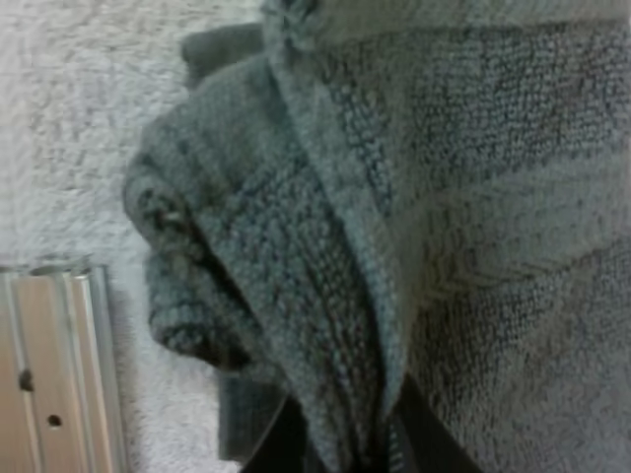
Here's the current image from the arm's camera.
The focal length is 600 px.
Camera distance of pixel [182, 423]? [centimeters]
Answer:
22.9
What's the distance from my viewpoint to pixel [38, 185]? [centimeters]
Answer:
19.7
How far into the scene is pixel [78, 130], counting from the camera? [centimeters]
Answer:
19.1
If I'm looking through this camera, how far away is pixel [195, 21]? [centimeters]
Answer:
18.2
How much distance separates the camera from pixel [19, 223]? [centimeters]
Answer:
20.0
So how far away from us is pixel [43, 186] in this picture? [centimeters]
Answer:
19.7
depth of pixel [131, 27]
[centimeters]
Answer:
18.2
